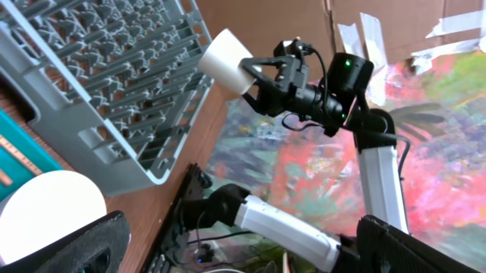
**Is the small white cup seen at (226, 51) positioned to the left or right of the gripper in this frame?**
Left.

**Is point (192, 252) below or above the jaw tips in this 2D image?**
Below.

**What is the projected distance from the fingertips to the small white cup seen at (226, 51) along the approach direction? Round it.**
Approximately 30cm.

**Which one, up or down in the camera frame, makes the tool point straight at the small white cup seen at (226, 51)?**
Up.

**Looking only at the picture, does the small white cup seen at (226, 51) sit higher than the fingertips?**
Yes.

